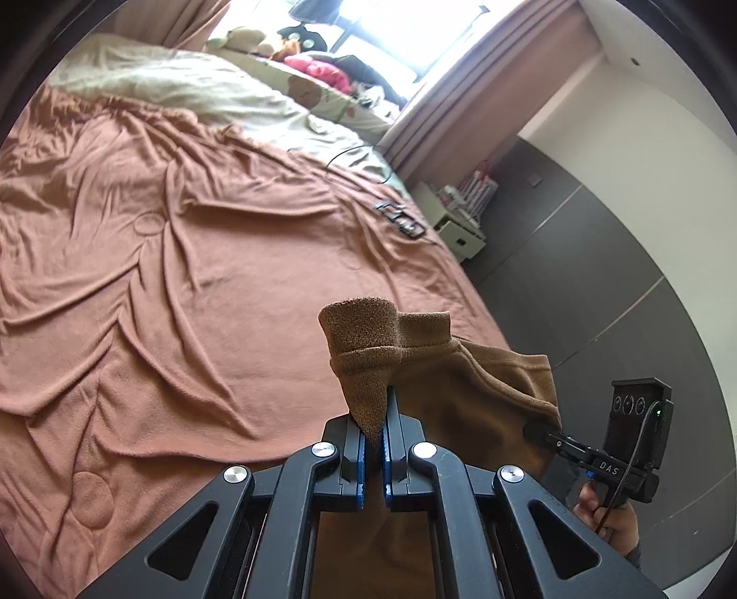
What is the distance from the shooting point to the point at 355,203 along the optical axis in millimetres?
634

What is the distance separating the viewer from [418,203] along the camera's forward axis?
5.141ft

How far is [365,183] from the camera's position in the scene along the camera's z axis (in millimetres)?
794

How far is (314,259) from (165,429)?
371 millimetres

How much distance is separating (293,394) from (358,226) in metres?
0.415

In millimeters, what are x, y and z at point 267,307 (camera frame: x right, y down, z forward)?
(-138, -16, 362)

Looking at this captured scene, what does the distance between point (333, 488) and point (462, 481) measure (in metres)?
0.033

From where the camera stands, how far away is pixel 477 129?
1349 millimetres

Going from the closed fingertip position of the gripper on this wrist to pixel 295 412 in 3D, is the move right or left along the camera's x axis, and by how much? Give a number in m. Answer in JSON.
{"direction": "left", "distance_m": 0.083}

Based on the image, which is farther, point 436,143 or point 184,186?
point 436,143

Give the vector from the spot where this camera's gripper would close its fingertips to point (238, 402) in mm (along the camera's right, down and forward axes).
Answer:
(-136, 51, 129)

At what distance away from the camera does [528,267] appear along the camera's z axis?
145.2 centimetres

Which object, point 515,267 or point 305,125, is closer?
point 305,125

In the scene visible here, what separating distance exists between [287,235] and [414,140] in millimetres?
1293

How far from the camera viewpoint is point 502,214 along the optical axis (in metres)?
1.591

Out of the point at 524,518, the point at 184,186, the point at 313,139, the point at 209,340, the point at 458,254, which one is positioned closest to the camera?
the point at 524,518

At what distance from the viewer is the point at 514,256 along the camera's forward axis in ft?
4.996

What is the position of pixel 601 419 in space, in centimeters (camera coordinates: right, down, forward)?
(118.5, 51.6, 102.5)

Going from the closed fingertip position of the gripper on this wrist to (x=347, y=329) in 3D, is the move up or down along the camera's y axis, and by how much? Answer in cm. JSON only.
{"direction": "up", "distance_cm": 3.1}

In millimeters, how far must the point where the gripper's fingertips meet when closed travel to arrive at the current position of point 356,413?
38

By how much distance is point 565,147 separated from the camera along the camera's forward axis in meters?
1.226

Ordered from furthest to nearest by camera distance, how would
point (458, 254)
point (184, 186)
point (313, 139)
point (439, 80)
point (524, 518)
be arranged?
point (458, 254)
point (439, 80)
point (313, 139)
point (184, 186)
point (524, 518)

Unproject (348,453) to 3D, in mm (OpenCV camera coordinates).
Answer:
(-7, 39, 76)

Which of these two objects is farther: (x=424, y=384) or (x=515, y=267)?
(x=515, y=267)

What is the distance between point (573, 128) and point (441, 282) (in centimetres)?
168.3

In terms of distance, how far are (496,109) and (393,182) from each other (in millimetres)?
1003

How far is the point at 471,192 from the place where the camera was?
157.7 cm
